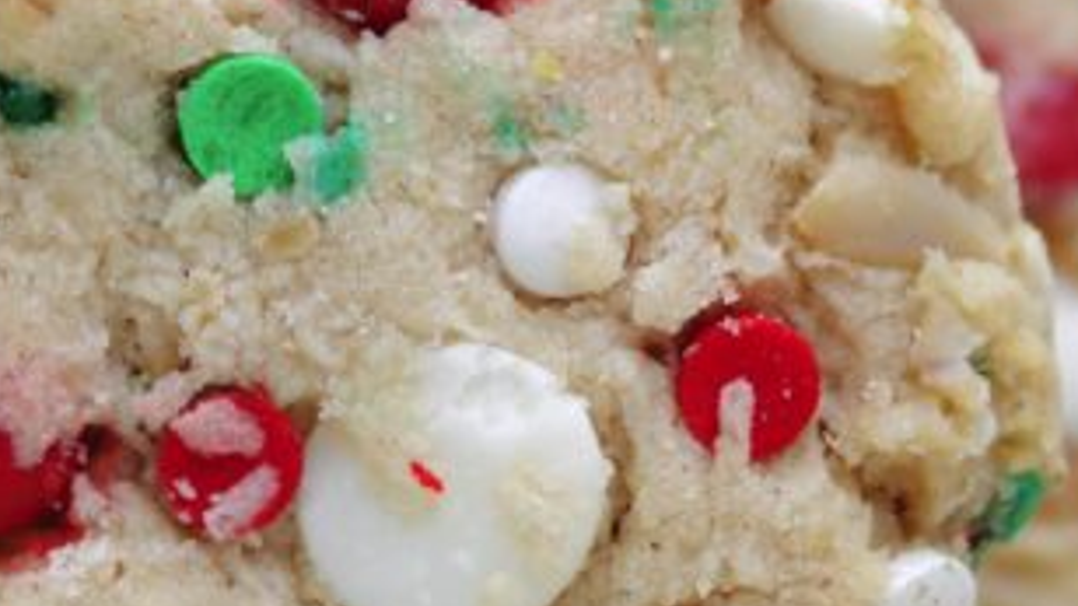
5 inches — is the white chocolate chip at [456, 499] closer than that to the camera?
1) No
2) Yes
1) No
Please tell me the depth of the spot at pixel [915, 376] as seen from the camera.
1) 19 inches
2) 8 inches
3) 12 inches
3) 12 inches
Is the gap between the camera and the cookie sandwich at [341, 317] smaller than 30 inches?
1) Yes
2) No
1) Yes
Distance between the spot at pixel [708, 467] and the spot at pixel [190, 303] please
1) 1 inch
2) 2 inches
1) 1 inch
Is the spot at pixel [190, 303] at less than 20 inches from the camera?
1) Yes
2) No
1) Yes
How far is the spot at pixel [393, 390] from where the picture was taken?
1) 17 inches
2) 12 inches
2) 12 inches
distance from camera to the spot at pixel [708, 467]?
1) 19 inches
2) 12 inches
3) 31 inches
2) 12 inches
